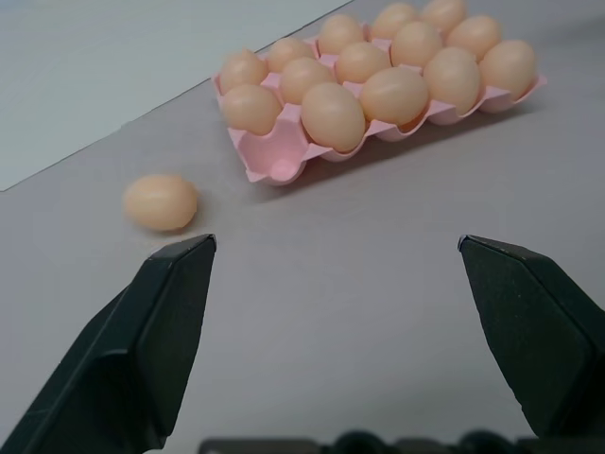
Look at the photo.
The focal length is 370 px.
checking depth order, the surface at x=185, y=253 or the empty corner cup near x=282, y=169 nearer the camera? The surface at x=185, y=253.
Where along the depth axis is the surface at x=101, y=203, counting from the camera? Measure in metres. Roughly 0.270 m.
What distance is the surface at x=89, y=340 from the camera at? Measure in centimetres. Roughly 6.1 cm.
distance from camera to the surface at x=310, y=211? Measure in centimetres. Roughly 24.7 cm.
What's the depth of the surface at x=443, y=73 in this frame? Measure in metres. Roughly 0.248 m.
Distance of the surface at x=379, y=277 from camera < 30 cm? Yes.
